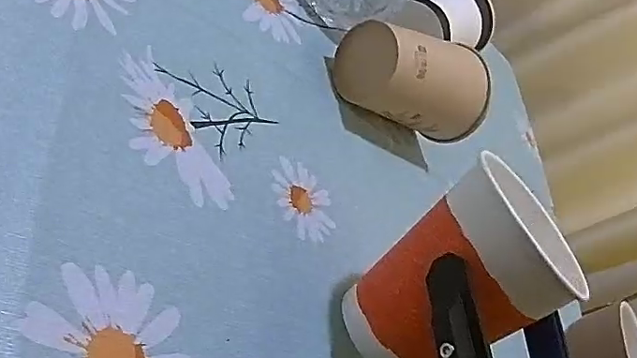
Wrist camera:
Sliding the orange-banded white paper cup at [525, 271] over to the brown paper cup at [431, 84] would move it in the image in this vertical direction: up.
versus the orange-banded white paper cup at [525, 271], the brown paper cup at [431, 84] in camera depth: farther
Centring the orange-banded white paper cup at [525, 271] horizontally in the photo means moving it to the left.
For the brown paper cup at [431, 84] to be centred across the width of the image, it must move to the left.
